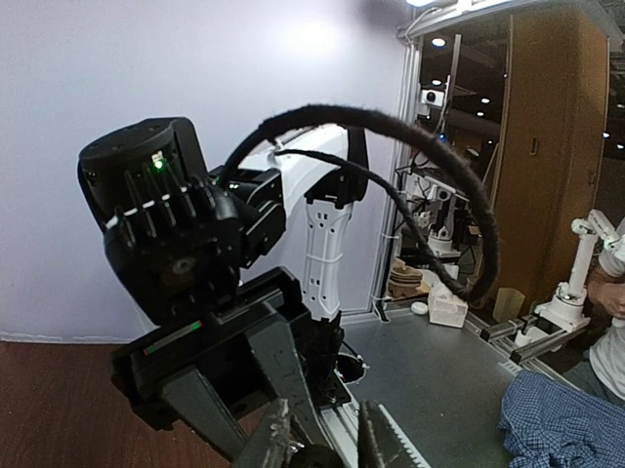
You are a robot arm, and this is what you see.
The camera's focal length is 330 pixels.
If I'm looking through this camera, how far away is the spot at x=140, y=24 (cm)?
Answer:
47.6 cm.
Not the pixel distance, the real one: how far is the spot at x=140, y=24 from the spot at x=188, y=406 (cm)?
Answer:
68.2 cm.
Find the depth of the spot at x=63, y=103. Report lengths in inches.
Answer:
18.4 in.
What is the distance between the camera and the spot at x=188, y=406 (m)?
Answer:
0.108 m.
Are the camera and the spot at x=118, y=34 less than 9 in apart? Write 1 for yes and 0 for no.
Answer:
0
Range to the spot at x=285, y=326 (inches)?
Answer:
5.3 in.
